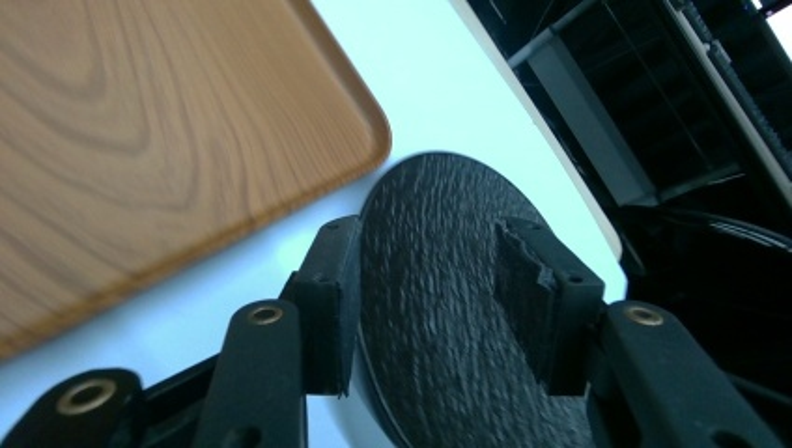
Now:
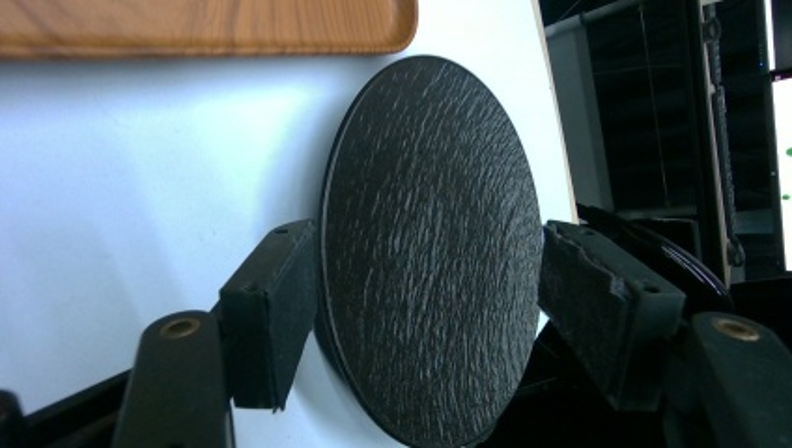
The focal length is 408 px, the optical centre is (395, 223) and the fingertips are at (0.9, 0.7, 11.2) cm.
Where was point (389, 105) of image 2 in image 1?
[387, 212]
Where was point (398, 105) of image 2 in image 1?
[396, 208]
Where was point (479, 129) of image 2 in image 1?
[476, 194]
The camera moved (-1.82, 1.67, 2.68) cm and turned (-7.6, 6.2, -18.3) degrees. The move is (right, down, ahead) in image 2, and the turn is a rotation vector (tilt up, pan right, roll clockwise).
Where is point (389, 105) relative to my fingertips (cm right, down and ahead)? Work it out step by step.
Match in image 1: (387, 212)
Lens distortion: small
Without the rotation = (387, 212) rotated by (7.6, -6.2, 18.3) degrees = (356, 149)
Parallax in y = 149 - 105 = 44 px
Pixels from centre = 149 - 223 = -74 px
Depth = (focal length × move down - pixels from centre × move ahead) / parallax = (408 × 1.67 - (-74) × 2.68) / 44 = (681.36 - (-198.32)) / 44 = 879.68 / 44 = 20.0 cm
Right of the camera = (x - centre x) × depth / focal length = (389 - 395) × 20.0 / 408 = -0.3 cm
Down from the camera = (y - centre y) × depth / focal length = (105 - 223) × 20.0 / 408 = -5.8 cm
From the fingertips = (right, down, depth) - fingertips = (-0.3, -5.8, 20.0) - (0.9, 0.7, 11.2) = (-1.2, -6.5, 8.8) cm
Between the fingers? no
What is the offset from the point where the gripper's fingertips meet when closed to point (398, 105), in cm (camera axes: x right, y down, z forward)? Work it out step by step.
Match in image 1: (396, 208)
Lens distortion: small
Without the rotation = (396, 208) rotated by (7.6, -6.2, 18.3) degrees = (366, 148)
Parallax in y = 148 - 105 = 43 px
Pixels from centre = 148 - 223 = -75 px
Depth = (focal length × move down - pixels from centre × move ahead) / parallax = (408 × 1.67 - (-75) × 2.68) / 43 = (681.36 - (-201)) / 43 = 882.36 / 43 = 20.5 cm
Right of the camera = (x - centre x) × depth / focal length = (398 - 395) × 20.5 / 408 = 0.2 cm
Down from the camera = (y - centre y) × depth / focal length = (105 - 223) × 20.5 / 408 = -5.9 cm
From the fingertips = (right, down, depth) - fingertips = (0.2, -5.9, 20.5) - (0.9, 0.7, 11.2) = (-0.7, -6.6, 9.3) cm
Between the fingers? no
